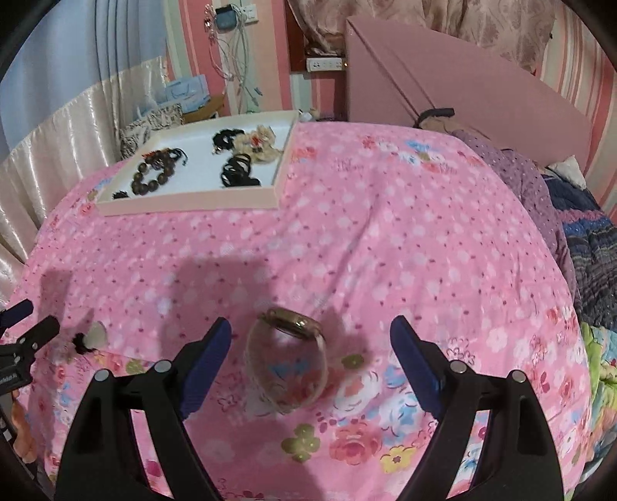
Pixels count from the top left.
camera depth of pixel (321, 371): 14.9 cm
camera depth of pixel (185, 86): 72.6 cm
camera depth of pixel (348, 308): 19.2 cm
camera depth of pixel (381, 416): 13.7 cm
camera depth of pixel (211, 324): 18.8 cm
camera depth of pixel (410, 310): 18.6 cm
